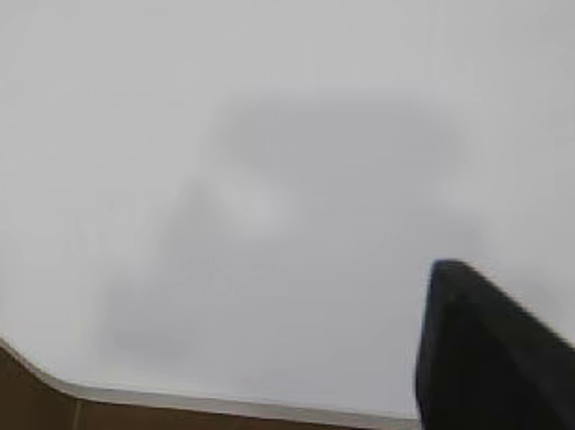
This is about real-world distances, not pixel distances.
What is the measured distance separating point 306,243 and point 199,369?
68 mm

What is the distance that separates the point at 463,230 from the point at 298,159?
7.4 cm

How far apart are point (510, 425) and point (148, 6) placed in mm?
373

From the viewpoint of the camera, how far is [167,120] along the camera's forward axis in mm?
407

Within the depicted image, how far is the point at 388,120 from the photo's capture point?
0.414m

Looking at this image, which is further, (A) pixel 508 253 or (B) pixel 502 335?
(A) pixel 508 253

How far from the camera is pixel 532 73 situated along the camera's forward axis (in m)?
0.431

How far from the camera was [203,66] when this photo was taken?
422mm

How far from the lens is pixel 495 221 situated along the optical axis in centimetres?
39.3

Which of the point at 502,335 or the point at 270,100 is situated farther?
the point at 270,100

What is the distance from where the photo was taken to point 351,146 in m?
0.406

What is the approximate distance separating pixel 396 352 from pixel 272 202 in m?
0.078

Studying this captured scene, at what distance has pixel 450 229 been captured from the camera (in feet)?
1.280

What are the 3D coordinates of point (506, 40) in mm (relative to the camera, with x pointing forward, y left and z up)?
(440, -102, 82)

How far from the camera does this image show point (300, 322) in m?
0.366

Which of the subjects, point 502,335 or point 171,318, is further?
point 171,318

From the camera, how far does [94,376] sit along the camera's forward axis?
0.350 m

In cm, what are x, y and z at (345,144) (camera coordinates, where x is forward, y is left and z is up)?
(40.6, -2.5, 3.1)

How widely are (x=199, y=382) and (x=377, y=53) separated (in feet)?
0.579

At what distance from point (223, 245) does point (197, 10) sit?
0.420 ft

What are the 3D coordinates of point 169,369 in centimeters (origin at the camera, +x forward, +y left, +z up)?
(35.3, 4.5, -5.9)
